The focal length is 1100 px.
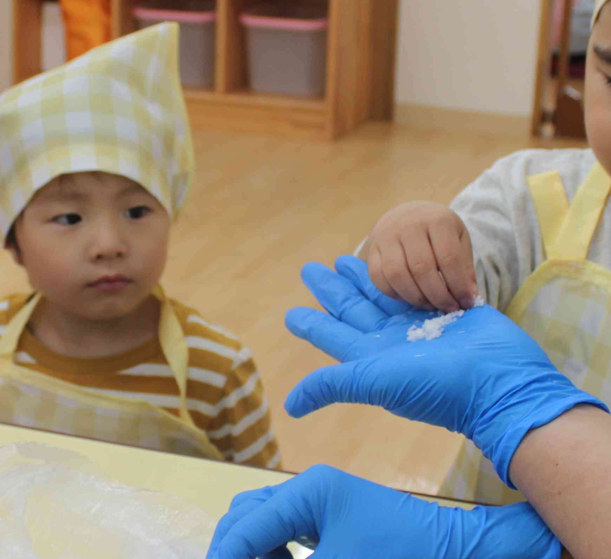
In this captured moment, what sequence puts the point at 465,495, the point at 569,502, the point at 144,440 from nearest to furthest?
the point at 569,502, the point at 465,495, the point at 144,440

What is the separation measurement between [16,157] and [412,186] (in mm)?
2490

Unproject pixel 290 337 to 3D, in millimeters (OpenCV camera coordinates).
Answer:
(-33, 132, 2489)

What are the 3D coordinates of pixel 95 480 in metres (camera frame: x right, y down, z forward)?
(-0.14, 0.13, 0.74)

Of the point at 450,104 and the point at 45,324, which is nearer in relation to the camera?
the point at 45,324

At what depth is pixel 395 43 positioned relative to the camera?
4.83 metres

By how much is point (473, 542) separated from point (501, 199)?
48 cm

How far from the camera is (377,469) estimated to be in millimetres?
2007

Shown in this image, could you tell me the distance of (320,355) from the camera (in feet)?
7.99

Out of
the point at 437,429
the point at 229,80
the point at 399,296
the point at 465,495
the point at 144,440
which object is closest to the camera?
the point at 399,296

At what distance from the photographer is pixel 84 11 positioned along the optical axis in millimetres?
4490

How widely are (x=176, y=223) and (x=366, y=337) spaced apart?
251 centimetres

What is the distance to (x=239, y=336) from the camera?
8.23ft

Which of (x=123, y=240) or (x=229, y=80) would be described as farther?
(x=229, y=80)

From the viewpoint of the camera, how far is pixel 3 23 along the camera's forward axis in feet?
14.8

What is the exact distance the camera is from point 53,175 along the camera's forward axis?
1.37 m

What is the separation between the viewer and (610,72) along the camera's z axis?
0.89 m

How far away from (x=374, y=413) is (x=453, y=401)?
1.48m

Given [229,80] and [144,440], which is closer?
[144,440]

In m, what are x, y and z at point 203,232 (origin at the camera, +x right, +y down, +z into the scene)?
(-0.29, -0.13, 3.23)

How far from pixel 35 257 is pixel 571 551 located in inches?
37.8

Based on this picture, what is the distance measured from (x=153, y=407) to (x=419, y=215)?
574mm

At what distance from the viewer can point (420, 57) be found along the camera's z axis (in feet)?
15.7
